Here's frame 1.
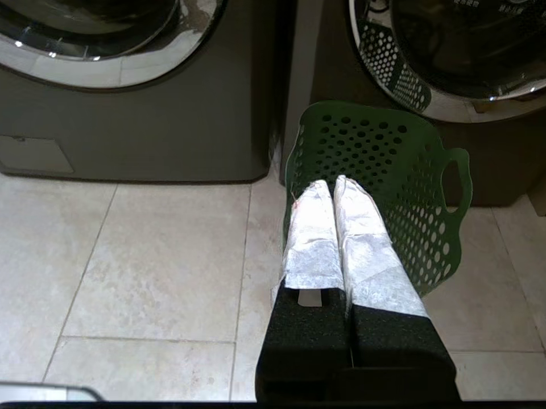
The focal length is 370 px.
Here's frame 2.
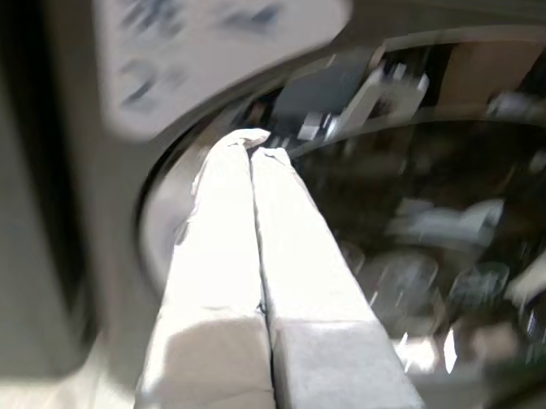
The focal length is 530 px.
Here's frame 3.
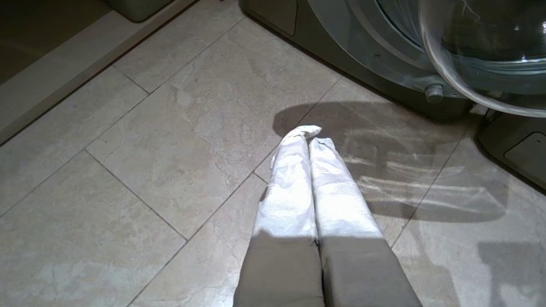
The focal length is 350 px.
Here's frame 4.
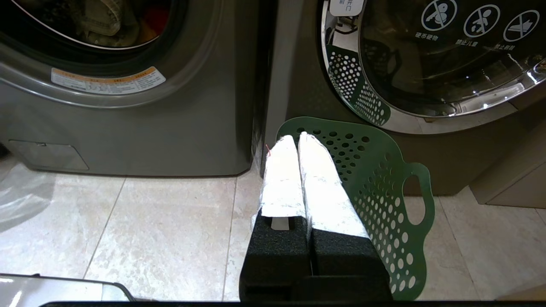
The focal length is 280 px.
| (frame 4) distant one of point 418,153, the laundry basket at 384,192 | Point 418,153. |
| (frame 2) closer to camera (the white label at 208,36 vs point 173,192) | The white label at 208,36. |
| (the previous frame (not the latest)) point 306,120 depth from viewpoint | 88.4 cm. |
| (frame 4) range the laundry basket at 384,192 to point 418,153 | 18.1 cm. |
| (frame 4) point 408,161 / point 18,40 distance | 91.5 cm. |
